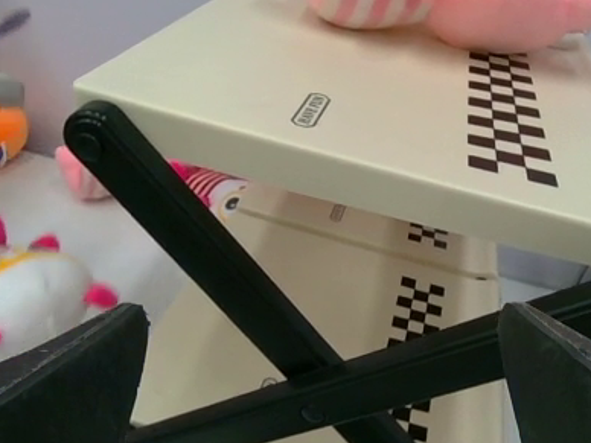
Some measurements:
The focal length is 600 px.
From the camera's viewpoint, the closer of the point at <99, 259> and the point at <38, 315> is the point at <38, 315>.
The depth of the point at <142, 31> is 88.0 cm.
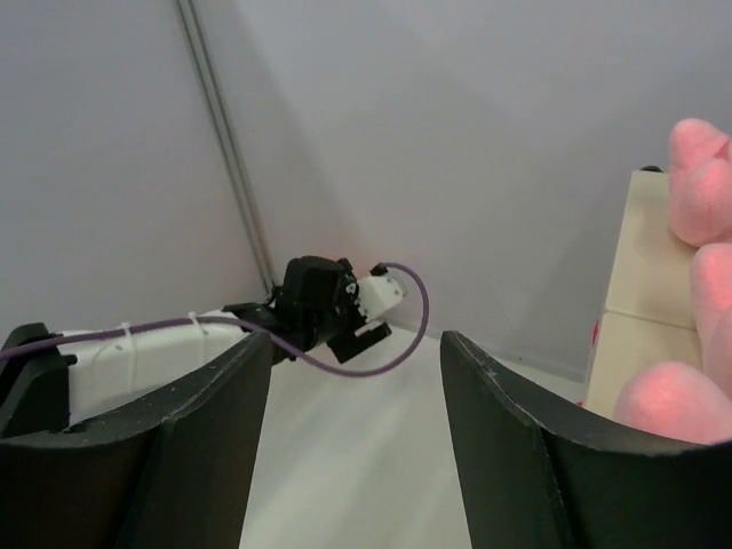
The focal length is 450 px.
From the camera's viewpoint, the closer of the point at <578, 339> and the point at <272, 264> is the point at <578, 339>.
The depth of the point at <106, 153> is 73.5 cm.
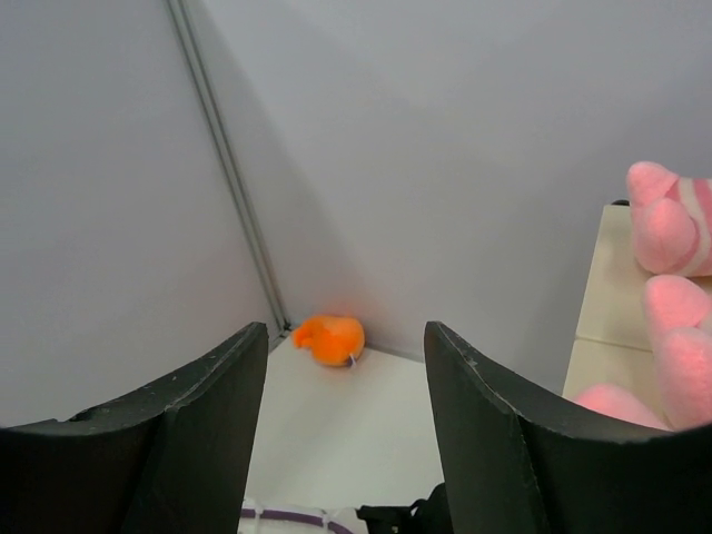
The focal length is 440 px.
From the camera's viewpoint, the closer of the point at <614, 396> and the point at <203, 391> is the point at <203, 391>.
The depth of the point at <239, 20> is 76.6 cm.
